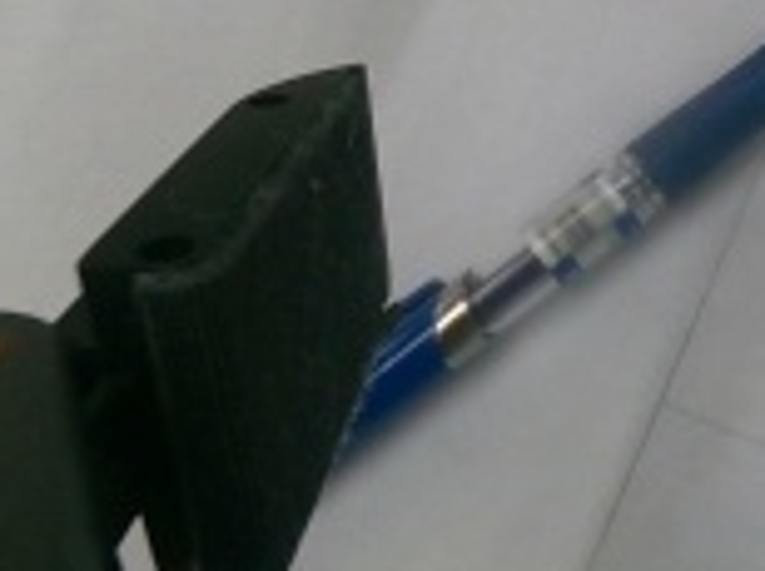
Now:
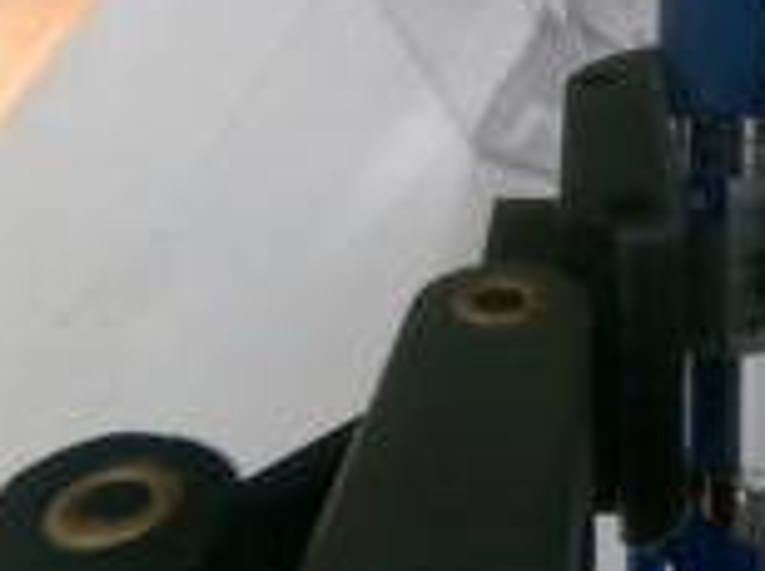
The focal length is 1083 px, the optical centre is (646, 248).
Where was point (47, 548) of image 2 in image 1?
on the gripper
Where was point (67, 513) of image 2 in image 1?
on the gripper
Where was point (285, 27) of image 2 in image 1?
out of view
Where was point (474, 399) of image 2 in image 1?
on the gripper
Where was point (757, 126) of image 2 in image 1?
moved
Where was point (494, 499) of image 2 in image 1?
on the gripper
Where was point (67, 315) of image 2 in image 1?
out of view
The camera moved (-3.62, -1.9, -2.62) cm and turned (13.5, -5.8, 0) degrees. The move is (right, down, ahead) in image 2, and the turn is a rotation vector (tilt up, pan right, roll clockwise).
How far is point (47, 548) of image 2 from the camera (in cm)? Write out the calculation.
Match in image 1: it moves with the camera, so can't triangulate
Depth by eye ≈ 6.0 cm
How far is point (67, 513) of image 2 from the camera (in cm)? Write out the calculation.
Match in image 1: it moves with the camera, so can't triangulate
Depth by eye ≈ 6.3 cm
